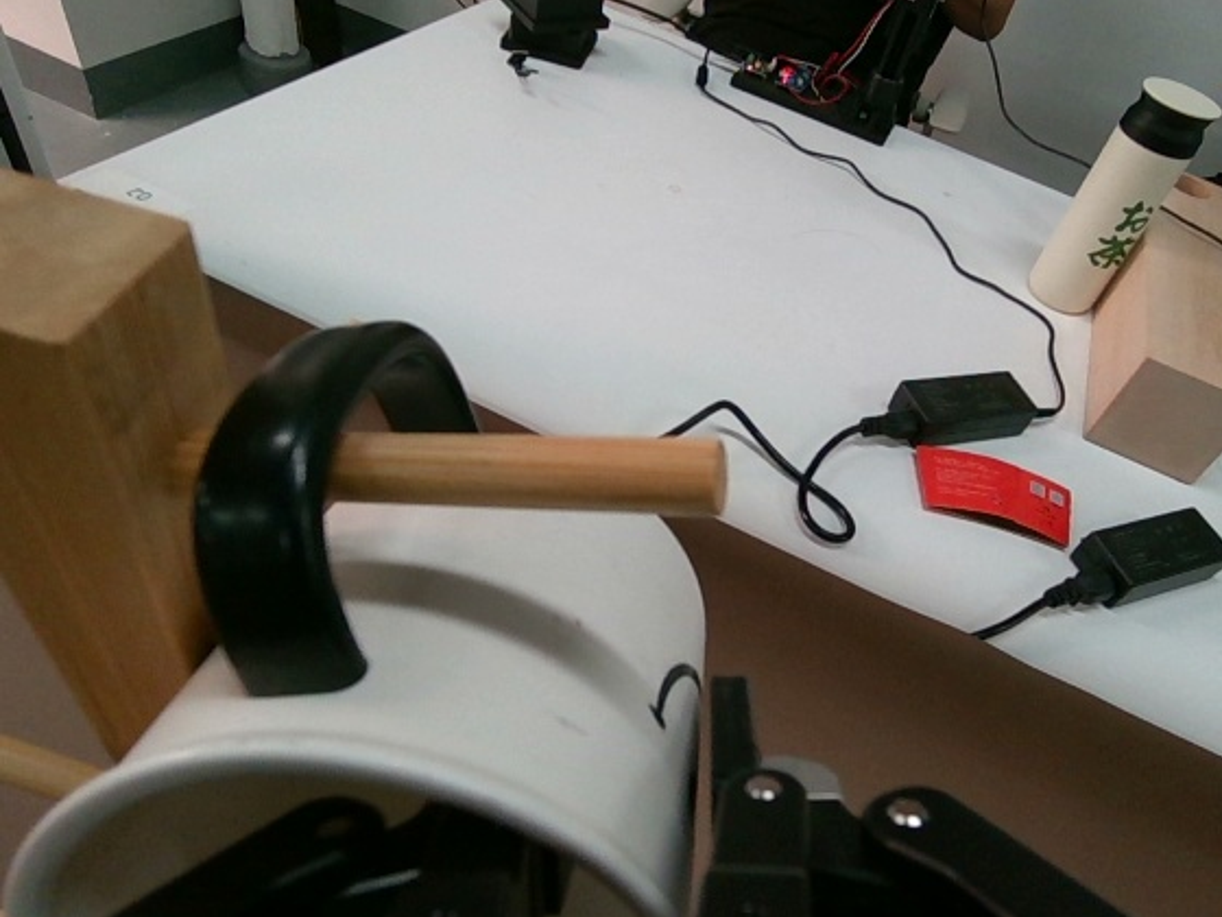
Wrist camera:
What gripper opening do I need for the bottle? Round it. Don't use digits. seven centimetres
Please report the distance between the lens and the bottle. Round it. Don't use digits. seventy-four centimetres
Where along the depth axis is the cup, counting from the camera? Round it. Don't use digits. twelve centimetres
